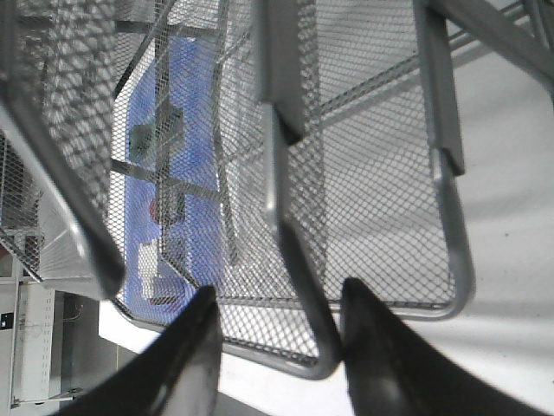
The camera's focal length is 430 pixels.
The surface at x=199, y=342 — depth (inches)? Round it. 3 inches from the camera.
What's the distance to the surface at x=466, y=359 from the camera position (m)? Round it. Around 0.19 meters.
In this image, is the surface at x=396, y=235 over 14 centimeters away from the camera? yep
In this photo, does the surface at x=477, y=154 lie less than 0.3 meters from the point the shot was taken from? yep
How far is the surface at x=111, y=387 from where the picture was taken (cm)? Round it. I'd estimate 7 centimeters.
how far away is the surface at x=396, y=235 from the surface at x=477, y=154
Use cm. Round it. The distance is about 6 centimeters.
